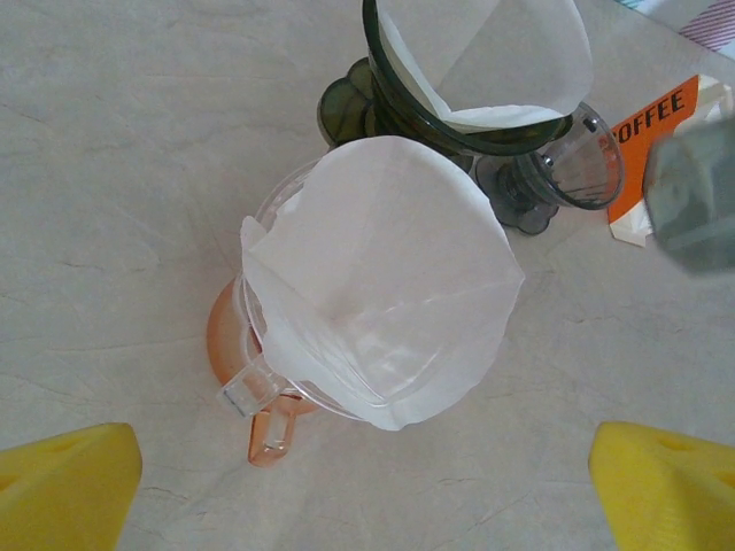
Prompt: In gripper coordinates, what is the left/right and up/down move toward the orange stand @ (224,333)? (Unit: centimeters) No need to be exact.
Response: left 9, down 9

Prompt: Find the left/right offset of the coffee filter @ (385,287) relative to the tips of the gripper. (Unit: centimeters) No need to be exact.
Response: right 1

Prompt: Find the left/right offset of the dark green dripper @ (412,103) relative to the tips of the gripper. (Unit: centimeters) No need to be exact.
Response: right 2

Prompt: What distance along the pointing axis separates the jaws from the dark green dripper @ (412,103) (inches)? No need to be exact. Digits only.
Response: 5

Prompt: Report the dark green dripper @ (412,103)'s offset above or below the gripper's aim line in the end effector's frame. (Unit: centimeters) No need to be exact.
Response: up 6

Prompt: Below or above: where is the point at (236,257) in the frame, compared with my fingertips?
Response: Above.

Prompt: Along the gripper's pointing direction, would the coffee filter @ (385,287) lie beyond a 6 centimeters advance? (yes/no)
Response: Yes.

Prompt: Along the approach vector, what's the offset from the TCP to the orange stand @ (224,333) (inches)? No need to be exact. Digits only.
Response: 7

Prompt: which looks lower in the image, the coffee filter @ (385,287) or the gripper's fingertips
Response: The gripper's fingertips.

